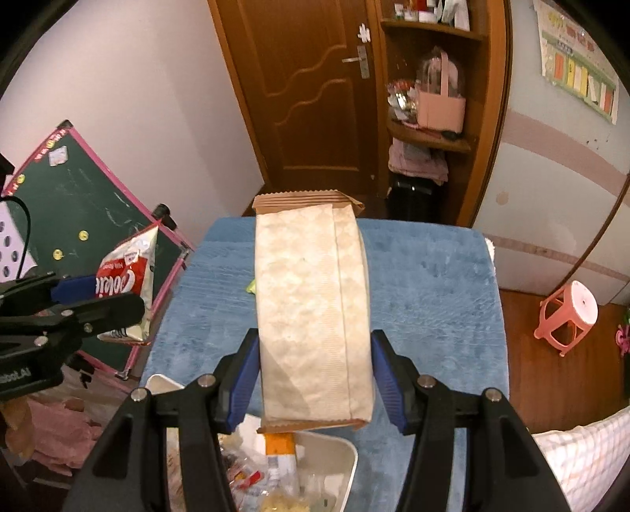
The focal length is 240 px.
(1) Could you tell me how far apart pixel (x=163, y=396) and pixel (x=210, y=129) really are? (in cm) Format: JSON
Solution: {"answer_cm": 140.9}
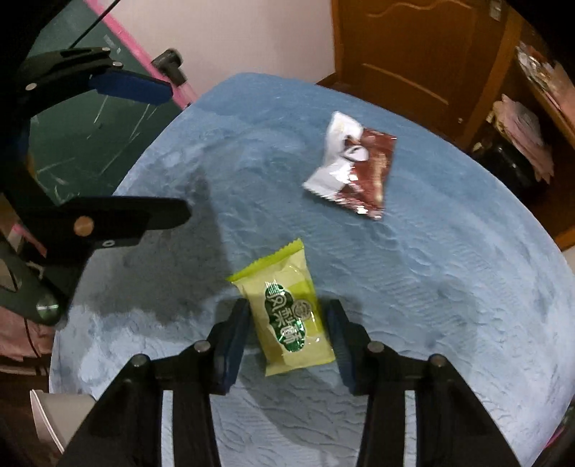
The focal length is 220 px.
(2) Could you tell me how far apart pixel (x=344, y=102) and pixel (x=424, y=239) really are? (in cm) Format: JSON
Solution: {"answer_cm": 14.6}
